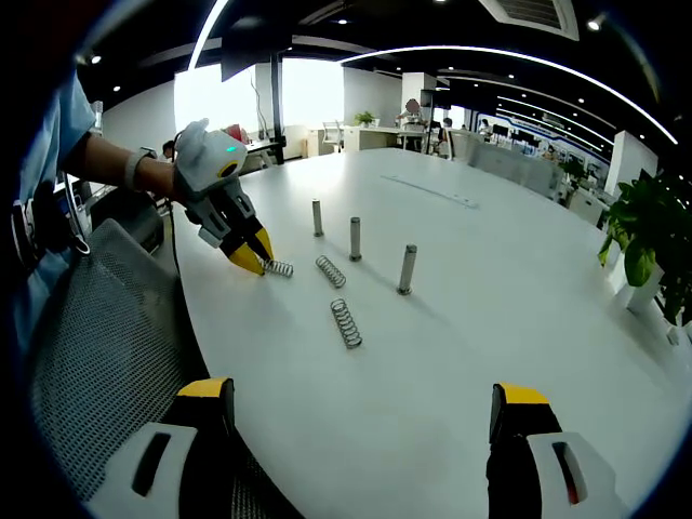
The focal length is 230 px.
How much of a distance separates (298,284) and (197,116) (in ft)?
13.789

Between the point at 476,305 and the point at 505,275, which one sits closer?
the point at 476,305

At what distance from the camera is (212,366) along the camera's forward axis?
0.562 feet

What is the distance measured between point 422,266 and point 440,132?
4130mm

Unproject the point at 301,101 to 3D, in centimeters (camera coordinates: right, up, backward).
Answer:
(-103.9, 330.5, -334.5)

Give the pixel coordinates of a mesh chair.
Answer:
(97, 356)

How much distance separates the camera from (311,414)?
0.484 ft

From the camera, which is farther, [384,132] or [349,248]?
[384,132]

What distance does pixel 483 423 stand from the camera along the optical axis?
133 millimetres

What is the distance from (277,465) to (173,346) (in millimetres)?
169

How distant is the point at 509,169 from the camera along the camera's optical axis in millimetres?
812

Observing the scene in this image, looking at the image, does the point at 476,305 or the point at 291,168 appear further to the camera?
the point at 291,168

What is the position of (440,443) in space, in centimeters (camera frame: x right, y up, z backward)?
(6.2, -12.3, -12.6)

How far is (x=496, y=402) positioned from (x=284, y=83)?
4.761m

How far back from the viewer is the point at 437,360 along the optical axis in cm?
18.4

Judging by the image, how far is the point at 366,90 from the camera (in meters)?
3.721

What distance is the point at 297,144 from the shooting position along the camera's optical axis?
3.932 metres

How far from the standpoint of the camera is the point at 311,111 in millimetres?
3602
